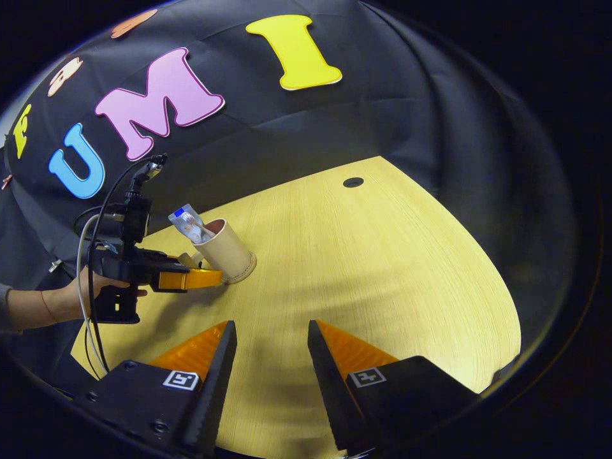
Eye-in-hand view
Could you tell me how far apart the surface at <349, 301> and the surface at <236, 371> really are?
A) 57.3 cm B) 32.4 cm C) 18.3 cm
C

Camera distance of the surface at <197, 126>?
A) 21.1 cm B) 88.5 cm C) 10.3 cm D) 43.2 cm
D

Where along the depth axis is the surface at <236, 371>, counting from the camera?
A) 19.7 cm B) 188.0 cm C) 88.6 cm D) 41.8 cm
A

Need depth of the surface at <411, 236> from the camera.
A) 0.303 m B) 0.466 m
A

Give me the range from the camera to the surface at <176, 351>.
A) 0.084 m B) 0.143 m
A

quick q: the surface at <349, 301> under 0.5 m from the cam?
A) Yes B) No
A

